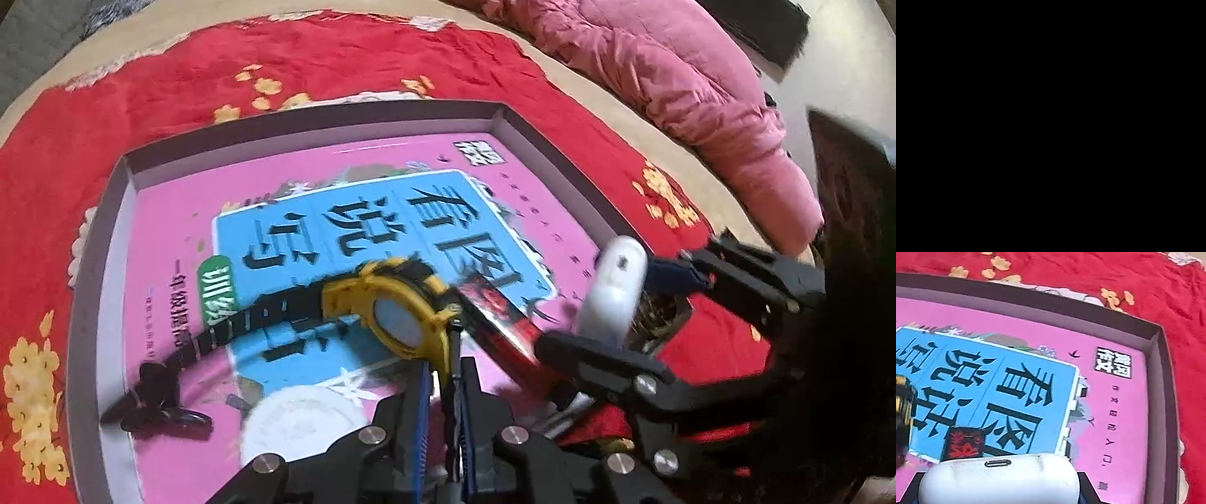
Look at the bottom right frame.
viewer distance to the white earbud case located at column 998, row 502 (m) = 0.08
the point at column 1051, row 306 z distance from camera (m) = 0.26
distance camera to the shallow grey tray located at column 1163, row 383 (m) = 0.20
the pink-and-blue book located at column 1007, row 383 camera distance (m) = 0.20
